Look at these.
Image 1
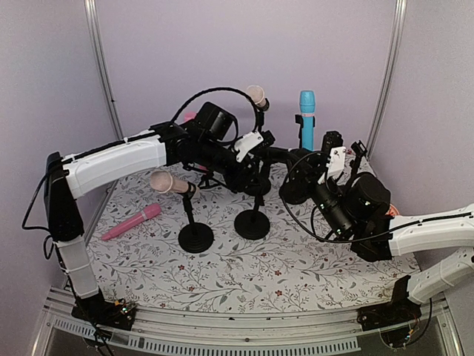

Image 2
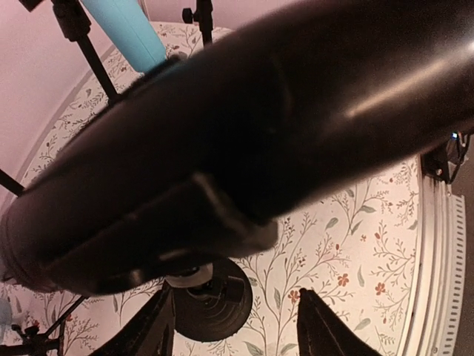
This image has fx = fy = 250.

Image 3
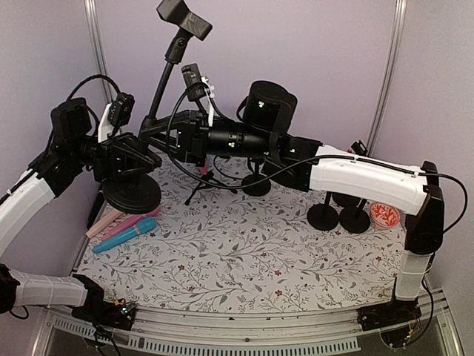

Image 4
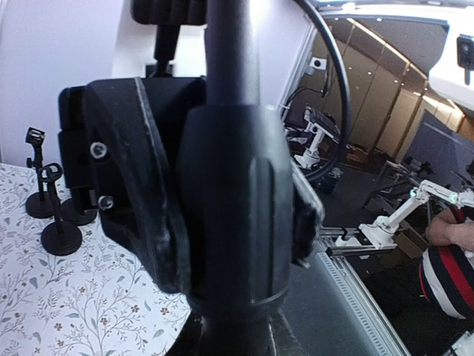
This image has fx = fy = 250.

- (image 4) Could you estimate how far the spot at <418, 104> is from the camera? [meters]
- about 3.717m
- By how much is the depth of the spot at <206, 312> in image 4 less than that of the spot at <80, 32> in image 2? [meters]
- 0.102m
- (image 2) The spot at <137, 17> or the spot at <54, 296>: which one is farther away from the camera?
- the spot at <54, 296>
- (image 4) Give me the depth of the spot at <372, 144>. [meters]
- about 4.109m
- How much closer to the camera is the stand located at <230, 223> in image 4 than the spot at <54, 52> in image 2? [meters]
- 0.344m
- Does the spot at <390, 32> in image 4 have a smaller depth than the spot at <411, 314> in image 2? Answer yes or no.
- no
